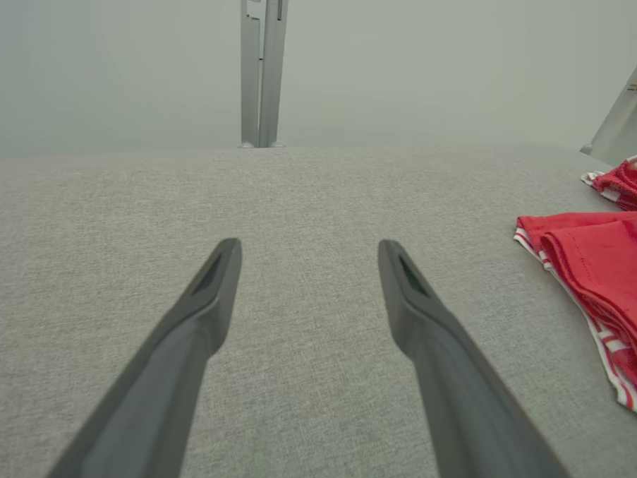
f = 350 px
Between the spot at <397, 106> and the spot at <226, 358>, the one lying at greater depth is the spot at <397, 106>.
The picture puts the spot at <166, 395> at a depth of 0.06m.
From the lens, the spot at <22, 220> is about 0.24m away.
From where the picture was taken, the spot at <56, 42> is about 0.49m away.
